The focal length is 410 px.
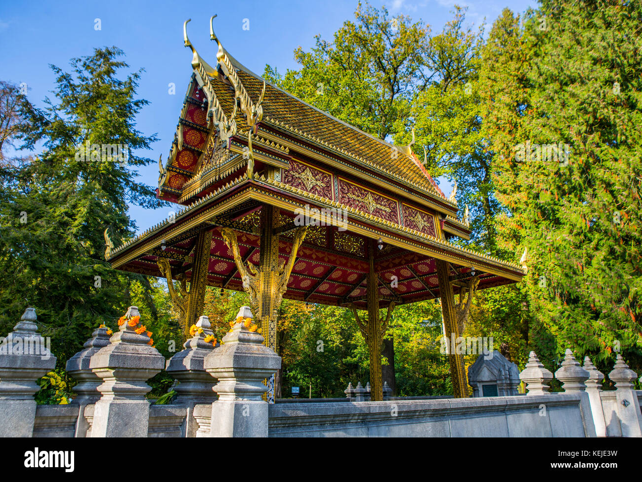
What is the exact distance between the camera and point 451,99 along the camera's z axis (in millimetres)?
24144

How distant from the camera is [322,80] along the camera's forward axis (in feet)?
81.9

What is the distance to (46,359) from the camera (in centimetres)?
404

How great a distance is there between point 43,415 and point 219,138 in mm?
7388

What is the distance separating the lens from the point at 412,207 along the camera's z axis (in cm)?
1277

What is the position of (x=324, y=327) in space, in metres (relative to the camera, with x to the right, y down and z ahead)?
(0.27, 5.86, 27.84)

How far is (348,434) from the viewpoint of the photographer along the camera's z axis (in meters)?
4.61

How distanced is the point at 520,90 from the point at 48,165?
74.1 feet

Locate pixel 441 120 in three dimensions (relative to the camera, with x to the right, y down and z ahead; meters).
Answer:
(6.88, -6.86, 23.60)

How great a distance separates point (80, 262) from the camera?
15.4 m

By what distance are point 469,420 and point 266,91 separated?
31.2 ft

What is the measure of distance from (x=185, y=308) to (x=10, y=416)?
5.39 metres

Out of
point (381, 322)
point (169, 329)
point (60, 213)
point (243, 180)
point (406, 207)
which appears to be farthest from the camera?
point (169, 329)

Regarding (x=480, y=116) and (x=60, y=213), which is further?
(x=480, y=116)

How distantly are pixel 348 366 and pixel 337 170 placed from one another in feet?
82.1

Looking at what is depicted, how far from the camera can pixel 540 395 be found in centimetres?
795

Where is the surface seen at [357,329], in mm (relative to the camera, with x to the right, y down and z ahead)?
(2284, 5502, 25704)

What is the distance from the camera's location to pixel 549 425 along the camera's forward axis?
26.0 feet

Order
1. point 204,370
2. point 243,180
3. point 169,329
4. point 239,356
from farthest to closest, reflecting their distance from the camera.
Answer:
point 169,329, point 243,180, point 204,370, point 239,356

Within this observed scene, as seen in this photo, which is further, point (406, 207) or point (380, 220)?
point (406, 207)

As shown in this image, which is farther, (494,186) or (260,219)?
(494,186)

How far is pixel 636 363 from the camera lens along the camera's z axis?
1297 centimetres

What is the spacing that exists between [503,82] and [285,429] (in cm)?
2118
